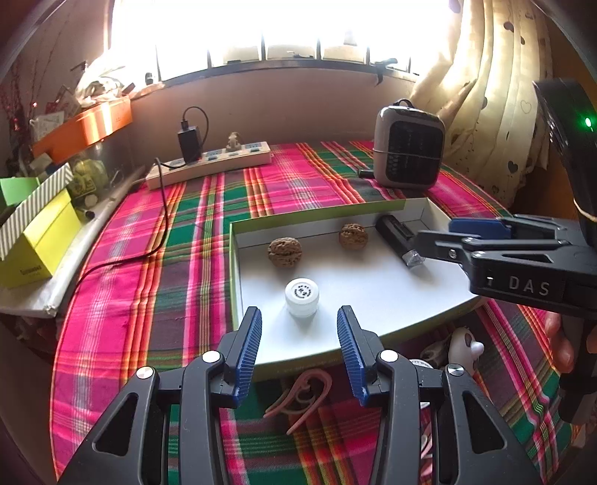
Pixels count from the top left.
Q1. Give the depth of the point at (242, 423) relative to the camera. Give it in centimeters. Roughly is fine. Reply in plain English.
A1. In camera coordinates, the point at (242, 423) has a depth of 12 centimetres.

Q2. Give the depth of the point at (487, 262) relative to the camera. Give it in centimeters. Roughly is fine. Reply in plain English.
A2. In camera coordinates, the point at (487, 262) has a depth of 7 centimetres.

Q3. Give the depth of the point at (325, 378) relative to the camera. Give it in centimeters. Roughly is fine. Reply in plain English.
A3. In camera coordinates, the point at (325, 378) has a depth of 13 centimetres.

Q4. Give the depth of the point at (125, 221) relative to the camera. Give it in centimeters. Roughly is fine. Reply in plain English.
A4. In camera coordinates, the point at (125, 221) has a depth of 30 centimetres.

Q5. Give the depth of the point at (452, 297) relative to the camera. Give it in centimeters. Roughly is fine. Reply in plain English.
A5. In camera coordinates, the point at (452, 297) has a depth of 19 centimetres.

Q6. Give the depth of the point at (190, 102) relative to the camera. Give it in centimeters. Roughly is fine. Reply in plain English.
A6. In camera coordinates, the point at (190, 102) has a depth of 44 centimetres.

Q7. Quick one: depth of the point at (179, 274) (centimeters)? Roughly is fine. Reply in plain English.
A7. The point at (179, 274) appears at a camera distance of 22 centimetres.

